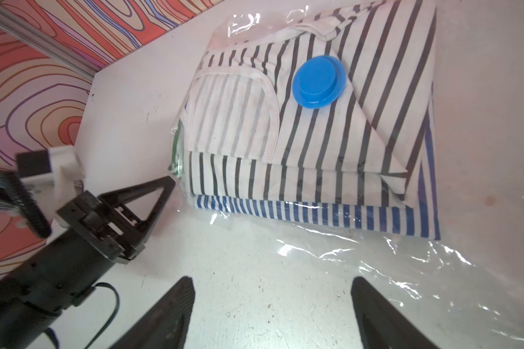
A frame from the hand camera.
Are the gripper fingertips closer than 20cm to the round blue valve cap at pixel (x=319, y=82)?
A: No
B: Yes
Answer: B: Yes
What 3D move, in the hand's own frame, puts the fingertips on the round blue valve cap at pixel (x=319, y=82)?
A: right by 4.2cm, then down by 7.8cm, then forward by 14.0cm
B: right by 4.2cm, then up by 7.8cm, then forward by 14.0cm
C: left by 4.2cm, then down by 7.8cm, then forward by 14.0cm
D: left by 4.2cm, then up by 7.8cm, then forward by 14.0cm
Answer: B: right by 4.2cm, then up by 7.8cm, then forward by 14.0cm
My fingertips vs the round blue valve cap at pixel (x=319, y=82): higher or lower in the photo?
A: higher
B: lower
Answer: B: lower
